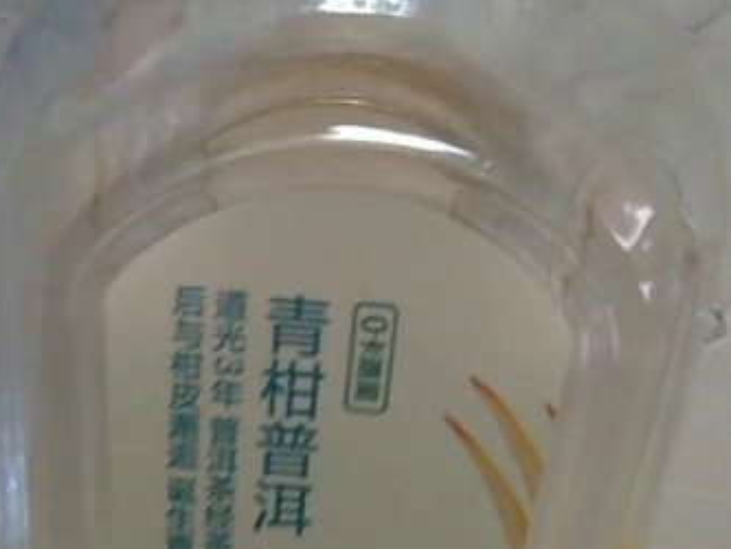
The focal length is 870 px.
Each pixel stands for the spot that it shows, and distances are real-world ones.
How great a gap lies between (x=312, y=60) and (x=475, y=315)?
5.9cm

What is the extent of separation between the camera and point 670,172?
115 mm

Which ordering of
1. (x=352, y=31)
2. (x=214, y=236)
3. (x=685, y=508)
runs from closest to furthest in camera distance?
(x=214, y=236) < (x=352, y=31) < (x=685, y=508)

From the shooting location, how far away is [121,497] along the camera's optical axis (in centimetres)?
6.0

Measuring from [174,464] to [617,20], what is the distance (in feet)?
0.265

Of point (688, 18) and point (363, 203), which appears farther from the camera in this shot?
point (688, 18)

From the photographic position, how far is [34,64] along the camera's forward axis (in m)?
0.109

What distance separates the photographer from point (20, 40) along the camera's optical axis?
10.9 centimetres

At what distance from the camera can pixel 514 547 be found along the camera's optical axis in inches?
2.42

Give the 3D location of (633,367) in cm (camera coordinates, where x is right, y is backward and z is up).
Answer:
(3.7, -12.2, -1.3)

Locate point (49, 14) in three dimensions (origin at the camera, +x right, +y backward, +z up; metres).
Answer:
(-0.040, -0.108, 0.033)

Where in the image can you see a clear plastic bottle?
(341, 449)

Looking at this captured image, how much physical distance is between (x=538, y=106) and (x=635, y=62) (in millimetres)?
13

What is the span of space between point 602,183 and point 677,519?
5.3 centimetres

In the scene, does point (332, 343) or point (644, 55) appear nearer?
point (332, 343)

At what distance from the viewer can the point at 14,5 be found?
0.107 meters

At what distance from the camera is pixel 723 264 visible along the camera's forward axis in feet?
0.390

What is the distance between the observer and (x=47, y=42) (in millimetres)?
108
